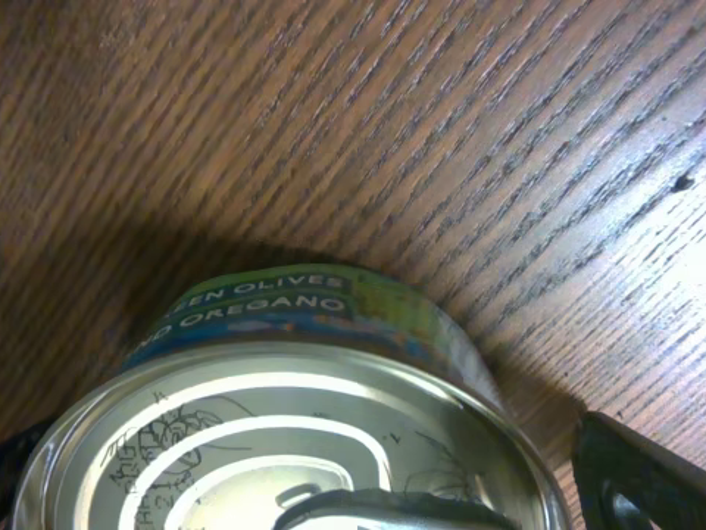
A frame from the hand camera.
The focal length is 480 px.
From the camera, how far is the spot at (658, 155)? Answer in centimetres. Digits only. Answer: 8
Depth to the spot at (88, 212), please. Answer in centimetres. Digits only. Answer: 8
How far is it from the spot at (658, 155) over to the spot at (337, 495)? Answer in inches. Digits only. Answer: 3
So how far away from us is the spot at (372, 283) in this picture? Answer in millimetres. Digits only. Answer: 78
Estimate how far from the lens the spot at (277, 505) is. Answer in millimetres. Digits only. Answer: 64
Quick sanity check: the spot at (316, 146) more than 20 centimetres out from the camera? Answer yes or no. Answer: no
